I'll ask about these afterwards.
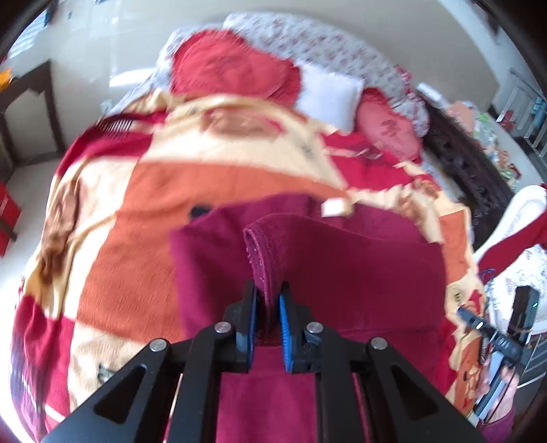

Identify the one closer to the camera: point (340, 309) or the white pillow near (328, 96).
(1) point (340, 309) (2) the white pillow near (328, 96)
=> 1
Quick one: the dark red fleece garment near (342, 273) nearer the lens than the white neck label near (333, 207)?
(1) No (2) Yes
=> 2
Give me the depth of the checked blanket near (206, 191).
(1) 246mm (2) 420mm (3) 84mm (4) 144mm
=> 1
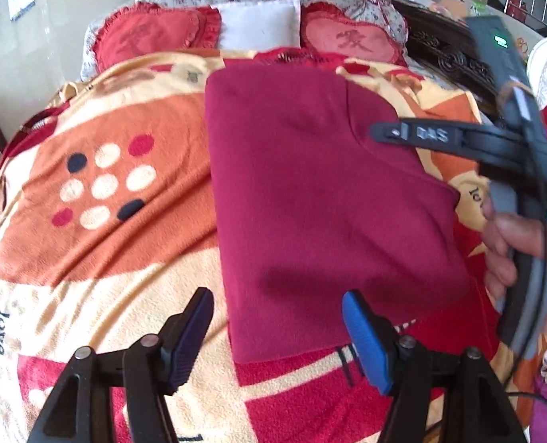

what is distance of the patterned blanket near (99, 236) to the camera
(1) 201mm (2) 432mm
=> 1
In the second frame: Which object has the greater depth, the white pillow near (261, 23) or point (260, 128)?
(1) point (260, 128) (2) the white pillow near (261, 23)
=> 2
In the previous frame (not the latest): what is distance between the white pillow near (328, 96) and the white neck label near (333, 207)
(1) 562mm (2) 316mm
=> 1
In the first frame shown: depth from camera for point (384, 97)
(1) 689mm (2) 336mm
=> 1
